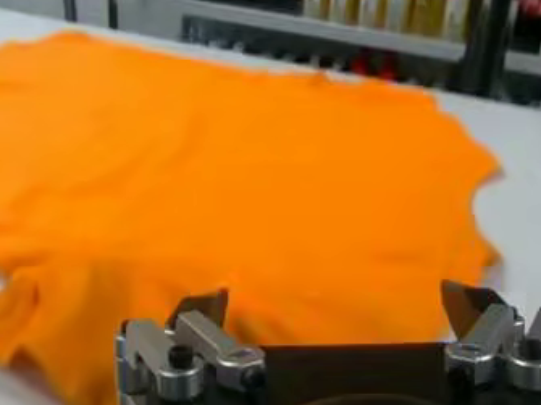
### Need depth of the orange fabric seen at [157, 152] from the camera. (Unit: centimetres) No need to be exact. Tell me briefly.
The camera sees the orange fabric seen at [157, 152] at a depth of 42 cm.

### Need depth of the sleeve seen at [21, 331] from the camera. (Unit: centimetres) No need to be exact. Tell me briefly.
The camera sees the sleeve seen at [21, 331] at a depth of 24 cm.

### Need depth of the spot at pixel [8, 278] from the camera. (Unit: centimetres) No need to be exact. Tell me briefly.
The camera sees the spot at pixel [8, 278] at a depth of 28 cm.

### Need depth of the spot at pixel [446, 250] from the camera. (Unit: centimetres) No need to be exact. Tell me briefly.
The camera sees the spot at pixel [446, 250] at a depth of 33 cm.

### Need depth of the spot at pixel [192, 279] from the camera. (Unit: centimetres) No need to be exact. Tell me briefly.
The camera sees the spot at pixel [192, 279] at a depth of 29 cm.

